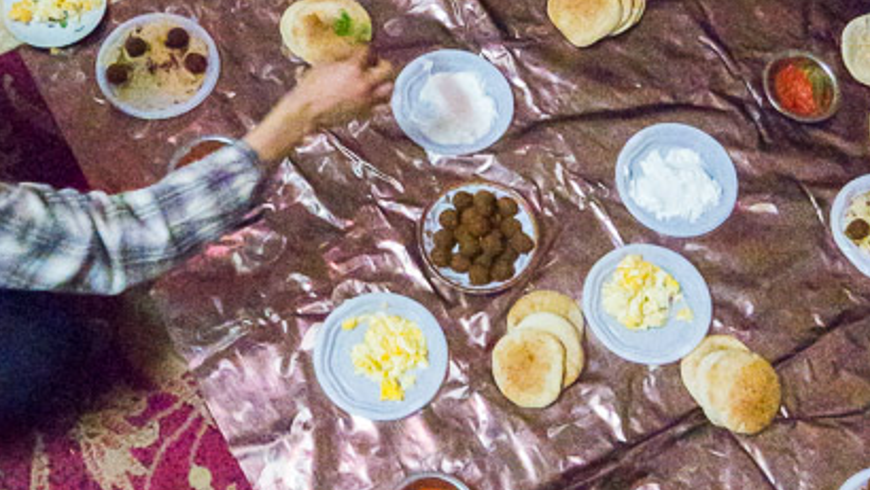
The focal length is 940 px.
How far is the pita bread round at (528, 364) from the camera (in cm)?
232.8
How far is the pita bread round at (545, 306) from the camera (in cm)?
242.0
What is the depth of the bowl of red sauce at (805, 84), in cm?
272.3
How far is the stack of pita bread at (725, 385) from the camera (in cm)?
231.4
